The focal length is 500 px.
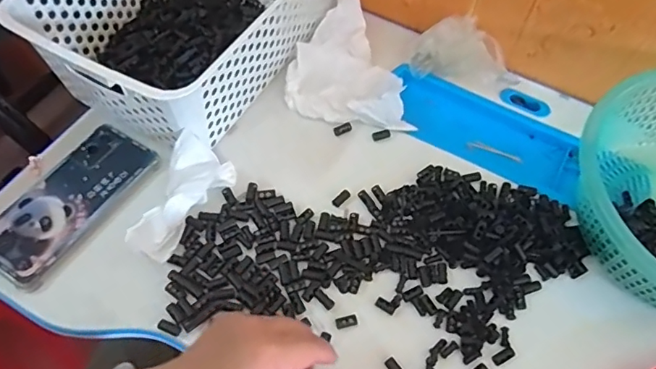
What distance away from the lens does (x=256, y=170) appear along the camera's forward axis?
50.0 cm

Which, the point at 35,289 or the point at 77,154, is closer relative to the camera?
the point at 35,289

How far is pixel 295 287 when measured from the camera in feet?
1.429

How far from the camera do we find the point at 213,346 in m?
0.332

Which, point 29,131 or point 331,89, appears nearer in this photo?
point 331,89

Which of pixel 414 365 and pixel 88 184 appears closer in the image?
pixel 414 365

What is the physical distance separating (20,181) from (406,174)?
37.4 centimetres

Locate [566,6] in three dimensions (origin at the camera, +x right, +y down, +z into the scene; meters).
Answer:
(0.245, -0.183, 0.514)

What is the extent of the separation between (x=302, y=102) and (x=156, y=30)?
0.174 meters

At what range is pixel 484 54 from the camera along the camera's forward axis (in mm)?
530

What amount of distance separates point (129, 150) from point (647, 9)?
1.696 ft

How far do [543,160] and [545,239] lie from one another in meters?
0.113

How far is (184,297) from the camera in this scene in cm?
43.1

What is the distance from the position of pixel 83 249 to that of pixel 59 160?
3.97 inches

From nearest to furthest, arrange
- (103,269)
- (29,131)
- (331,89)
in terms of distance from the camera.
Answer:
(103,269) → (331,89) → (29,131)

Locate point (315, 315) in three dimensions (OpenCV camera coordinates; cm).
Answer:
(-1.1, 11.2, 42.4)

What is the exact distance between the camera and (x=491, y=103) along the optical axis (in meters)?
0.577

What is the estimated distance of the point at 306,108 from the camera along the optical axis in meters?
0.543

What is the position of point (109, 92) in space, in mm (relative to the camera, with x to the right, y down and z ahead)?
(-199, -83, 465)

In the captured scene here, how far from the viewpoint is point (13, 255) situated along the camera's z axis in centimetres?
44.2

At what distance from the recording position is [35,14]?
19.32 inches

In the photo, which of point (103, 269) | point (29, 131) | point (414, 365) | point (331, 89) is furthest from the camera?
point (29, 131)

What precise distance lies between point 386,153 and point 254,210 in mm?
148
